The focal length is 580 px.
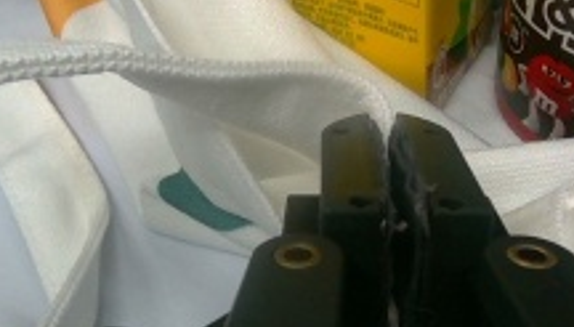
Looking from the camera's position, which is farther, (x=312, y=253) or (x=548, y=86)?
(x=548, y=86)

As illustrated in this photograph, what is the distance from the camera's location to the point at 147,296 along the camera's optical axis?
0.143 m

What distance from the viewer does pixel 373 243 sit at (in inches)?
2.99

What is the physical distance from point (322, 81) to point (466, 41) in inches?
3.00

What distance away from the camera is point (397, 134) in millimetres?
95

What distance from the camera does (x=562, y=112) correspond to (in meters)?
0.130

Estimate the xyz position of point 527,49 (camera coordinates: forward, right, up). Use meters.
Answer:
(0.128, 0.055, 0.026)

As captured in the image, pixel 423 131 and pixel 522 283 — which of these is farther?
pixel 423 131

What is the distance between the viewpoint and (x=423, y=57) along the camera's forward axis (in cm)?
13.6

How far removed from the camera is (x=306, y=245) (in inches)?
2.85

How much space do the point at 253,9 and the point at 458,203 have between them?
0.283 ft

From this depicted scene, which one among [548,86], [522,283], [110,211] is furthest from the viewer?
[110,211]

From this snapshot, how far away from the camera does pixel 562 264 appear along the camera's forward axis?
0.067 m

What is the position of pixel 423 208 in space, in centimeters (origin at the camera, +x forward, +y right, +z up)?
(7.6, 1.8, -0.6)

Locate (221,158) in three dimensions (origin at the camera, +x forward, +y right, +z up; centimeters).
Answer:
(11.3, -1.2, 0.1)

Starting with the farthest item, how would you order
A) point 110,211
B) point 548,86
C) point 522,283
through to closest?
point 110,211
point 548,86
point 522,283

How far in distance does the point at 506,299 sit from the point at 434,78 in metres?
0.090

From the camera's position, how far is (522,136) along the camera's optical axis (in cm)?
14.9

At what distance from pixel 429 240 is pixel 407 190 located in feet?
0.040

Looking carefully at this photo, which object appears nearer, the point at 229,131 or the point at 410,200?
the point at 410,200

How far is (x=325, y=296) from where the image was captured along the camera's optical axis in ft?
0.209

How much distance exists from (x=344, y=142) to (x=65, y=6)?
5.03 inches

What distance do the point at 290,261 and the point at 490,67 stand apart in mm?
121
